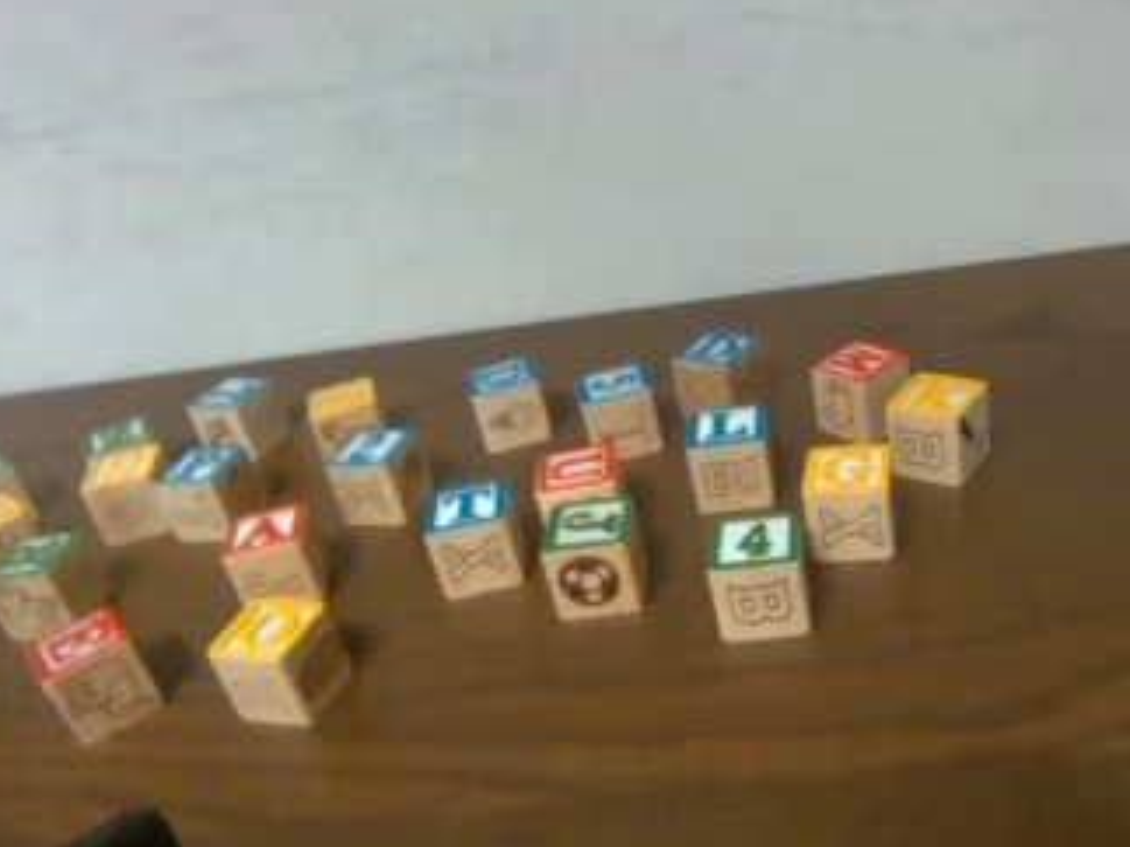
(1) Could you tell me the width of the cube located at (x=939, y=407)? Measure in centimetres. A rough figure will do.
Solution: around 4cm
